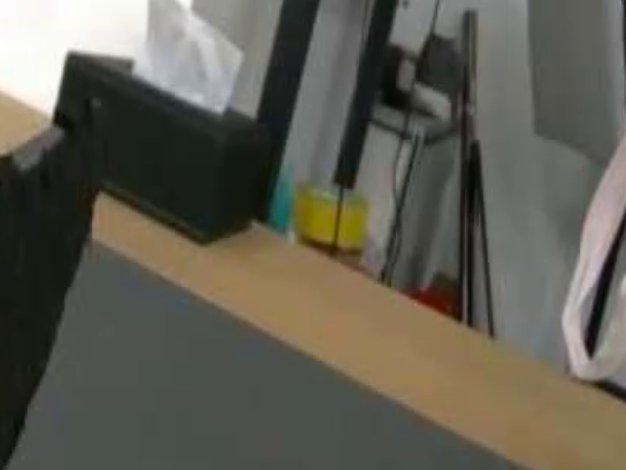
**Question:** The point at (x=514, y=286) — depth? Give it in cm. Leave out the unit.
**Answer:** 309.3

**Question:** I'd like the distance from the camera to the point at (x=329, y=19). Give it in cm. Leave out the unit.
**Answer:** 126.5

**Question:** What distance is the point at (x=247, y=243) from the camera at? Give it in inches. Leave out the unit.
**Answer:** 32.8

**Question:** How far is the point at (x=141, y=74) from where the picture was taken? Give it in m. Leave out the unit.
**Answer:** 0.844

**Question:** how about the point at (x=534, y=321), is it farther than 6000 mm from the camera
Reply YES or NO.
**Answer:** NO.

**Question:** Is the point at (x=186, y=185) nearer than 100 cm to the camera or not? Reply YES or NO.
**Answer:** YES.

